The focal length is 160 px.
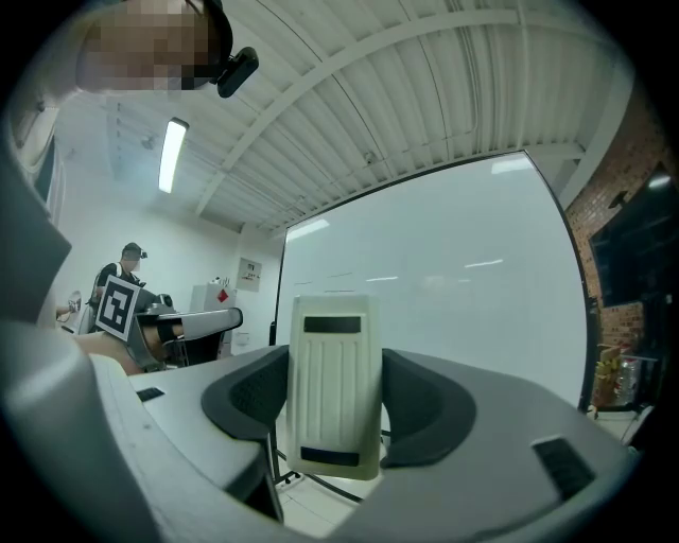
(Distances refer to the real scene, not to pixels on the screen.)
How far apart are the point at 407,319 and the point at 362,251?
0.918 ft

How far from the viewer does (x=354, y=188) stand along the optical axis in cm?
192.4

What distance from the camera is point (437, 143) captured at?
1.20 meters

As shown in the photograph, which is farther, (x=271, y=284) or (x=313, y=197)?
(x=271, y=284)

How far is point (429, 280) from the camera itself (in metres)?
0.42

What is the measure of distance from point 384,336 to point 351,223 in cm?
44.3

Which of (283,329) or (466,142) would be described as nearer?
(283,329)

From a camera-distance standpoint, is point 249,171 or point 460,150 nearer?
point 460,150

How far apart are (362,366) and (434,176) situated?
64.0cm

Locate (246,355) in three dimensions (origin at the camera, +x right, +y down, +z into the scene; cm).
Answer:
(-4.7, 4.4, 6.9)

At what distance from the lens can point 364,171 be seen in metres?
1.66

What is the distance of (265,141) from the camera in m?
1.26

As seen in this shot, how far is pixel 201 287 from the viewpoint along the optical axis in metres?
1.88

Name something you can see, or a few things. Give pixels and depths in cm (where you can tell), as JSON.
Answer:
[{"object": "whiteboard", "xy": [435, 287], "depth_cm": 40.6}, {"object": "cream-white eraser", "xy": [334, 387], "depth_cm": 7.2}, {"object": "person", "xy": [125, 270]}]

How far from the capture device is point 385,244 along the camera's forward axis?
0.53 meters

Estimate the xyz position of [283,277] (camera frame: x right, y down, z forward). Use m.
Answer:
(-0.294, 0.039, 0.806)

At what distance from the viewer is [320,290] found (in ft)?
2.10

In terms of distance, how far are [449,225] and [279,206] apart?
2407 mm
